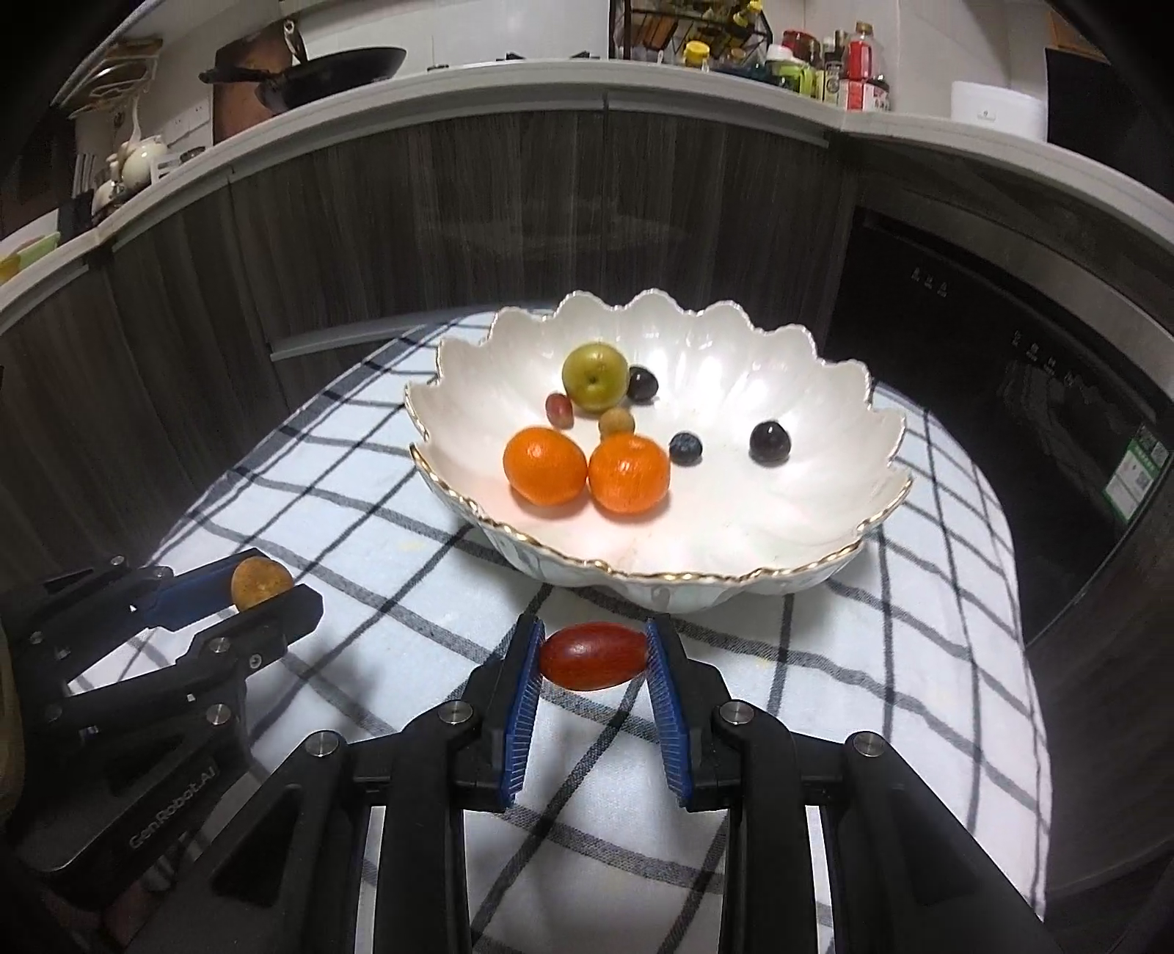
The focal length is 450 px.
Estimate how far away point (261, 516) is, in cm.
24.6
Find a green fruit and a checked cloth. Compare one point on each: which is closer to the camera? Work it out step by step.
Green fruit: pixel (593, 369), depth: about 29.5 cm
Checked cloth: pixel (907, 647), depth: about 18.3 cm
Compare the depths: 18.3 < 29.5
Closer: checked cloth
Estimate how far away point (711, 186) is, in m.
0.54
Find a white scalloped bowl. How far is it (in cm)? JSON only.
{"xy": [739, 525], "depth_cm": 24.3}
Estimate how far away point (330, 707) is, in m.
0.16
